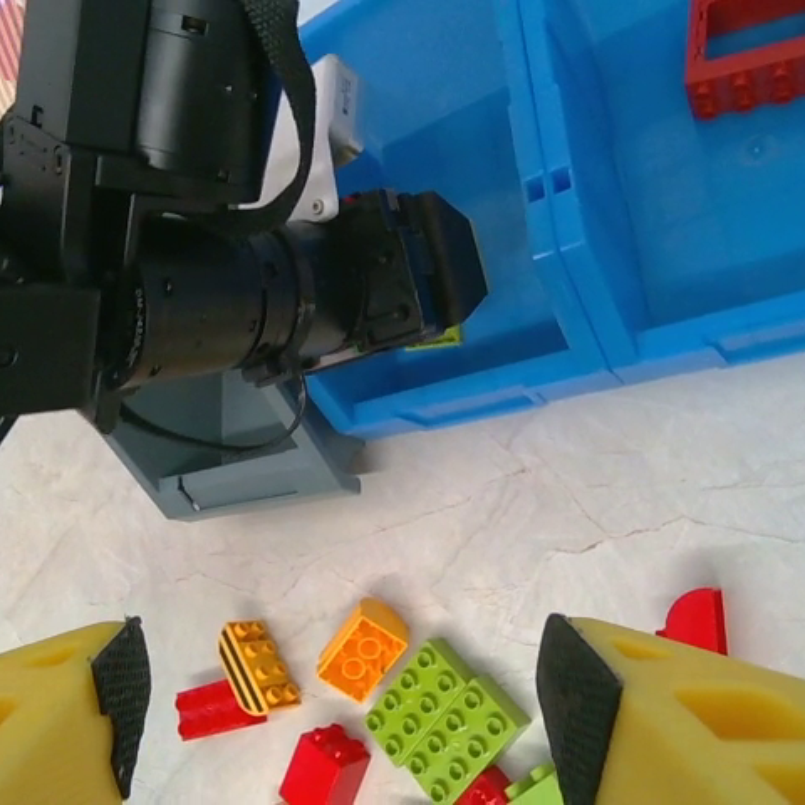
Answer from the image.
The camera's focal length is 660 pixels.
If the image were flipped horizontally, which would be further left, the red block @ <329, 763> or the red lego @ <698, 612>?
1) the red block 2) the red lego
2)
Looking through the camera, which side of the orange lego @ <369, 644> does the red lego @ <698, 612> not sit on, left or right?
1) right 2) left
2)
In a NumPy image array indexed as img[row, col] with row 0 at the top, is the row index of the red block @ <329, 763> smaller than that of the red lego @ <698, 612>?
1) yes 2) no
2)
